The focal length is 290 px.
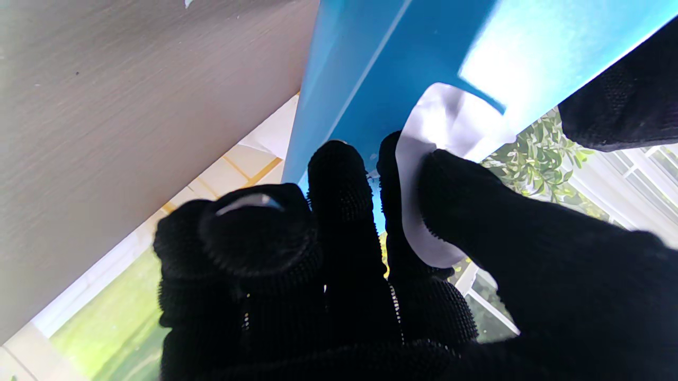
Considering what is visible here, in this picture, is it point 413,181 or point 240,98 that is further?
point 240,98

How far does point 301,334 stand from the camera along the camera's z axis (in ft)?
0.222

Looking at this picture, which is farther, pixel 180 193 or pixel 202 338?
pixel 180 193

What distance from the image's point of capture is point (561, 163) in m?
0.554

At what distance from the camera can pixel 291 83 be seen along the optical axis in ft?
1.609

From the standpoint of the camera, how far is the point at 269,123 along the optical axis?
0.513 metres

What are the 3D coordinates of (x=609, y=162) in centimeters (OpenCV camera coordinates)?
(52.7, -5.0, 57.2)

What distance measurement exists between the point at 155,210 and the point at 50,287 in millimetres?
148

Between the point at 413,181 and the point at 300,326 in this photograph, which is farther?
the point at 413,181

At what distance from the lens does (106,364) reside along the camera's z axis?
1.257 ft

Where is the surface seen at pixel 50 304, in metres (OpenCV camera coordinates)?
(-0.406, 0.160, 0.390)

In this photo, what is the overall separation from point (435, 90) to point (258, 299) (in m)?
0.087

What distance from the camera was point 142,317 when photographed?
403 millimetres

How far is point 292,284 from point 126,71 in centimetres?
22.6

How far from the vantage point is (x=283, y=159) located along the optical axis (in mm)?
496

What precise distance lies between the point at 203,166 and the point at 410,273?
1.481 feet

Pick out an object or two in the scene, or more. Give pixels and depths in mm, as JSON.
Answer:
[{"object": "label", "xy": [412, 185], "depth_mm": 95}]

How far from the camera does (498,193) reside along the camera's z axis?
73 mm
